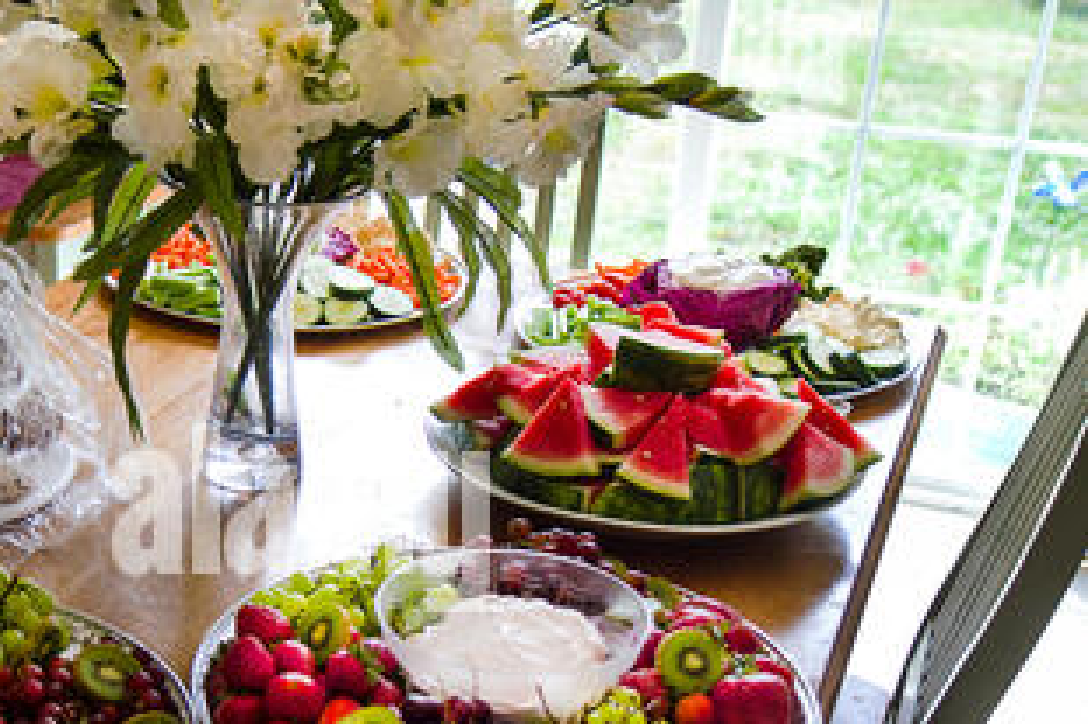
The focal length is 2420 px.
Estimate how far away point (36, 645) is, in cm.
171.4
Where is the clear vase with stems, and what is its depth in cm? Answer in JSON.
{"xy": [257, 344], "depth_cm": 194.6}
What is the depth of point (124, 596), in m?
1.874
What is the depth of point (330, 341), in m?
2.383
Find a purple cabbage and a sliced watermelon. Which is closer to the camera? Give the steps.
Purple cabbage: pixel (722, 306), depth ≈ 232.5 cm
Sliced watermelon: pixel (662, 362), depth ≈ 200.6 cm
Compare the depths: 200.6 < 232.5
Closer: sliced watermelon
